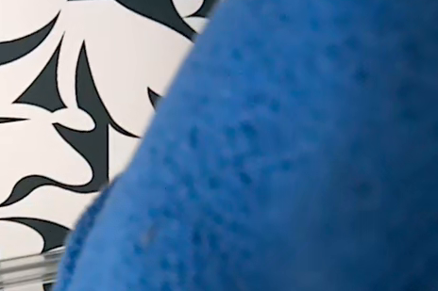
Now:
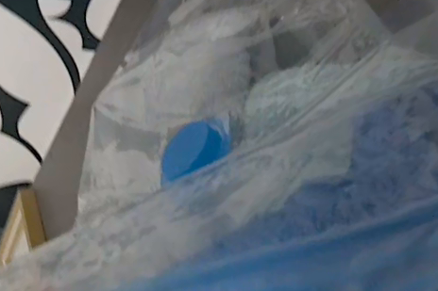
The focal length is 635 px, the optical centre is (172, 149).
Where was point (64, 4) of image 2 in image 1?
[198, 1]
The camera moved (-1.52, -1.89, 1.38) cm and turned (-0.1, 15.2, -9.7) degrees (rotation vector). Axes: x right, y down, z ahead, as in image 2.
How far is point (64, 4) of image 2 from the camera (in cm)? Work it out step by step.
Same point in image 1: (198, 1)
Lens distortion: small, but non-square pixels can throw off triangulation
Depth by eye ≈ 65.2 cm
